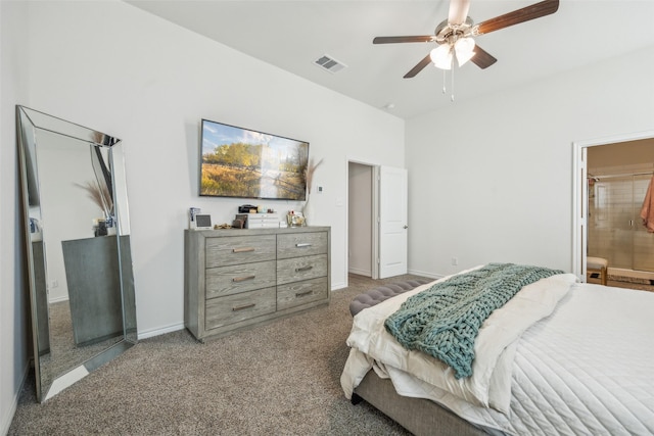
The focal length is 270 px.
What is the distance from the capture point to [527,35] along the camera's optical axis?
2.68 meters

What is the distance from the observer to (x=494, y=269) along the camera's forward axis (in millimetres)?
2232

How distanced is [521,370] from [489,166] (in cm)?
375

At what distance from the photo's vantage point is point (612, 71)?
3.10 meters

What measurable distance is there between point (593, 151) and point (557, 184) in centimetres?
244

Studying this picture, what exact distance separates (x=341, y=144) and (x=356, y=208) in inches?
55.2

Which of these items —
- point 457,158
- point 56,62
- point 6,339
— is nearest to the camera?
point 6,339

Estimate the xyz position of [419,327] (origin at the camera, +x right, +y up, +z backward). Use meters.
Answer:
(0.42, -0.49, -1.23)

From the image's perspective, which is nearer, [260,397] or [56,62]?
[260,397]

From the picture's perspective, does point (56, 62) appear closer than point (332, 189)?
Yes

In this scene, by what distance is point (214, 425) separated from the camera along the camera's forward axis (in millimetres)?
1433

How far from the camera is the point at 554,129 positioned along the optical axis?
11.5ft

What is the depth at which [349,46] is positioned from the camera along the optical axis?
2.89 meters

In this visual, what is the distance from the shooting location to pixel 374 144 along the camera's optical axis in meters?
4.54

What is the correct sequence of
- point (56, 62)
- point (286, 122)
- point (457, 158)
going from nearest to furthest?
point (56, 62), point (286, 122), point (457, 158)

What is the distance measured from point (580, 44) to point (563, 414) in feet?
12.0

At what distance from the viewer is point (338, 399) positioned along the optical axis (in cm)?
162

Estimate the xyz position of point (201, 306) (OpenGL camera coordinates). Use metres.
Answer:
(-1.06, -0.75, -2.30)

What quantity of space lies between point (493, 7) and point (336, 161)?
7.58 feet

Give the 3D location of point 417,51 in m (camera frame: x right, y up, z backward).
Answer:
(0.99, 1.82, -2.97)

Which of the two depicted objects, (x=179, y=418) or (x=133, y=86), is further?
(x=133, y=86)

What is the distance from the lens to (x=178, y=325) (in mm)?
2615

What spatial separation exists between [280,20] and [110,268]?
261 centimetres
